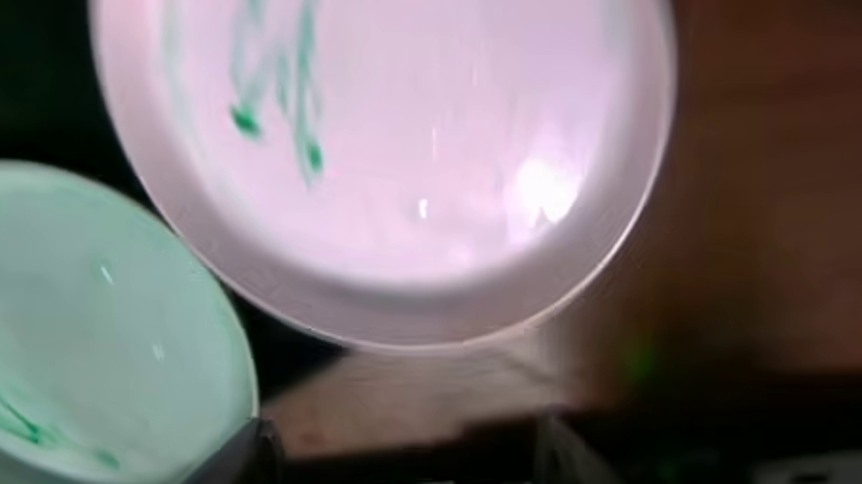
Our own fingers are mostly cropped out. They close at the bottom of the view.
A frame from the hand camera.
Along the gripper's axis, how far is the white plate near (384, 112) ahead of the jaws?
149 mm
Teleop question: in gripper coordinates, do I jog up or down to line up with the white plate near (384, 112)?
up
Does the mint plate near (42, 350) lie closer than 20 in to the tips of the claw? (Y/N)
Y
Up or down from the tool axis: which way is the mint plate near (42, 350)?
down
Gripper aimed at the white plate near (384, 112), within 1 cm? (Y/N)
N
